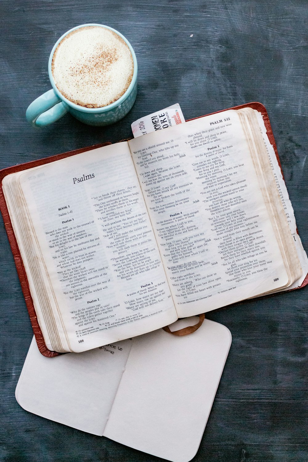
**Planning a pinch grasp on the mug handle at (x=46, y=109): how wide is it? Tell me briefly.**
About 0.041 metres.

**Planning a pinch grasp on the teal ceramic mug at (x=83, y=114): how wide is it? Tell me briefly.**
About 0.119 metres.

**Planning a pinch grasp on the notebook page at (x=73, y=385): how wide is it? Tell me briefly.**
About 0.128 metres.

**Planning a pinch grasp on the thin book page at (x=99, y=246): how wide is it? Tell me briefly.**
About 0.128 metres.

**What would a ruler say the thin book page at (x=99, y=246) is, lengthwise? Tell me briefly.**
0.213 metres, roughly.

**How far is the notebook page at (x=73, y=385) from where the picture was taken? Tell me briefly.**
0.534 metres or so.

